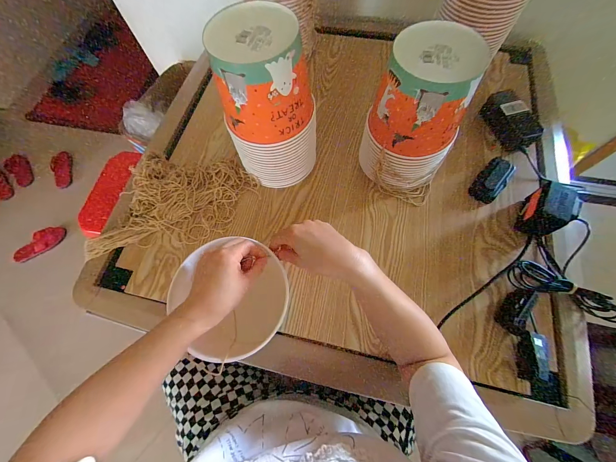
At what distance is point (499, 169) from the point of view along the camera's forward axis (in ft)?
1.785

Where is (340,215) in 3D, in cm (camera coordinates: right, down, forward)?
(6.7, -3.1, 53.9)

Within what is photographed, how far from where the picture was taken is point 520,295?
1.455ft

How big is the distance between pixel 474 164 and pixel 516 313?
310mm

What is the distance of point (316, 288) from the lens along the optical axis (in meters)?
0.482

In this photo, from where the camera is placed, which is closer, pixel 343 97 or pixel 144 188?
pixel 144 188

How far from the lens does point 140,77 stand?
1.050 meters

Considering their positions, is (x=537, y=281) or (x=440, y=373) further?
(x=537, y=281)

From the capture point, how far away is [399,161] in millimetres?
468

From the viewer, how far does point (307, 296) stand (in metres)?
0.477

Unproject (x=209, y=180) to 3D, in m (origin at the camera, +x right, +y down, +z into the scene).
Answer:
(-0.208, -0.106, 0.552)

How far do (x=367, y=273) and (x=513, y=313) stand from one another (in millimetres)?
307

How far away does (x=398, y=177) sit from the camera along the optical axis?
50.3 centimetres

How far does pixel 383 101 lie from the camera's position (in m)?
0.417

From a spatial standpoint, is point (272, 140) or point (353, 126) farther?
point (353, 126)

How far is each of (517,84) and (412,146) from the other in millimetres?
464

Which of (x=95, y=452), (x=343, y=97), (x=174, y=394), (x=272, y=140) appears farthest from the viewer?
(x=343, y=97)

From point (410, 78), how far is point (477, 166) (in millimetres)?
309

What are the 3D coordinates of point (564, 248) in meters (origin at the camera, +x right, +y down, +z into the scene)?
(0.483, 0.032, 0.494)

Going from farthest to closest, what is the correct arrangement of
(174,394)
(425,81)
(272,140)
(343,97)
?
(343,97), (174,394), (272,140), (425,81)

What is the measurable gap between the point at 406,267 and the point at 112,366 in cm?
45.3

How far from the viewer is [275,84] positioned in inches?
13.97

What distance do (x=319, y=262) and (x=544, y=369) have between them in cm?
39.4
